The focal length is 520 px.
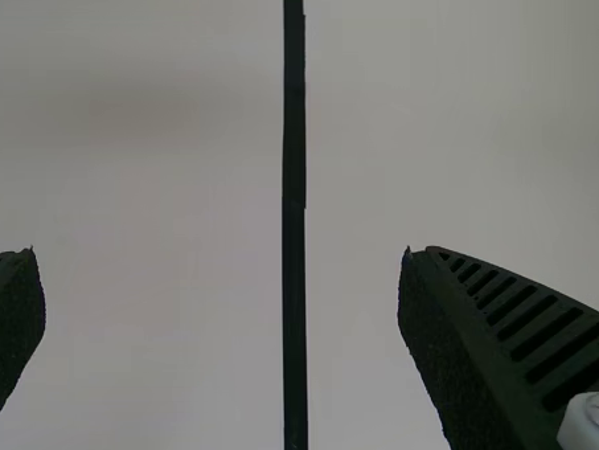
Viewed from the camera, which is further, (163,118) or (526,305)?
(163,118)

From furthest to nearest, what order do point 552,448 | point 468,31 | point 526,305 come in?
1. point 468,31
2. point 526,305
3. point 552,448

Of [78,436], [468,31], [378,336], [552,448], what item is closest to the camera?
[552,448]

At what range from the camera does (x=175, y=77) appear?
0.425 meters

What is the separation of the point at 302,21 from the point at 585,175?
284mm

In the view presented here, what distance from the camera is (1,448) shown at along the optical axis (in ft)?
1.099

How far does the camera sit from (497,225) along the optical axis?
447mm

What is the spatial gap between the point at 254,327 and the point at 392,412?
12.1cm

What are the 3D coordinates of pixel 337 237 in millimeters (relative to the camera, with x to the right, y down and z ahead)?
(30, 10, 418)

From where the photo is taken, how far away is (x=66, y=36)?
0.417 m

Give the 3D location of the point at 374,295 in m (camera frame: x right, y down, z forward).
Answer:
(0.058, 0.055, 0.412)

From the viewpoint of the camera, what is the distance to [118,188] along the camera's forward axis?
39.4 centimetres

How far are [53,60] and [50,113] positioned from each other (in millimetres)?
47

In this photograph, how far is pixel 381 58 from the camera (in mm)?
466

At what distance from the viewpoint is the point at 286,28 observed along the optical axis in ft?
1.495

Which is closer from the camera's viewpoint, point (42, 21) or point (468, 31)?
point (42, 21)

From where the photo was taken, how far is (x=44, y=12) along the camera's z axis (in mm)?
418

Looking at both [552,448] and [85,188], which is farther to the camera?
[85,188]

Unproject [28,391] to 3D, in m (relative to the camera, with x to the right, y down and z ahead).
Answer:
(-0.189, 0.116, 0.347)

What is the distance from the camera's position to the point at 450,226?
1.438 ft

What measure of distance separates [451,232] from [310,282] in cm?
12.7

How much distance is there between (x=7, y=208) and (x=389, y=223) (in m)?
0.298

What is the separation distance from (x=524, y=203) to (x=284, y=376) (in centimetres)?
25.1
